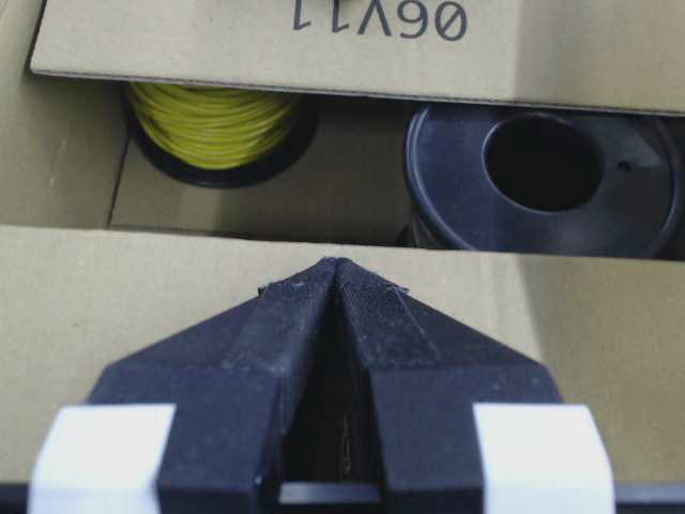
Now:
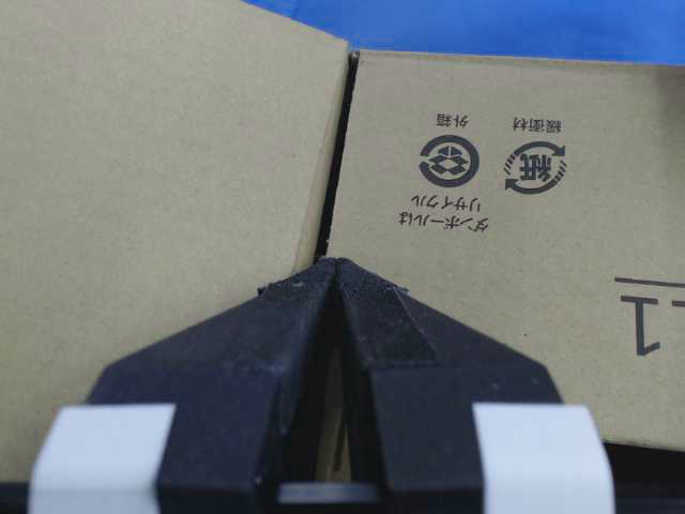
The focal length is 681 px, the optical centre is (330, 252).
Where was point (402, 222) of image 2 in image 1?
out of view
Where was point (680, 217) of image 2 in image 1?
out of view
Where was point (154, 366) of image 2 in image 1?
on the gripper
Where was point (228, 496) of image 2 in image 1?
on the gripper
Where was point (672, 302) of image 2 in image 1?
out of view
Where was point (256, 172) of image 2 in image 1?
out of view
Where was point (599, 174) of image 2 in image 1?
out of view
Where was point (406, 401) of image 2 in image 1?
on the gripper
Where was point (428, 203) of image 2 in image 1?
out of view
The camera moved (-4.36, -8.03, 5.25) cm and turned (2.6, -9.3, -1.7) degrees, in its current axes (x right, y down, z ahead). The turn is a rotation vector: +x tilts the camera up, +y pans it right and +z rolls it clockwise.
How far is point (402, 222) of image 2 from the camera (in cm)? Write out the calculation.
Match in image 1: out of view, so can't triangulate
Depth by eye ≈ 15.6 cm
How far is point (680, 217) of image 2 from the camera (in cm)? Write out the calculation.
Match in image 1: out of view, so can't triangulate
Depth by eye ≈ 15.2 cm
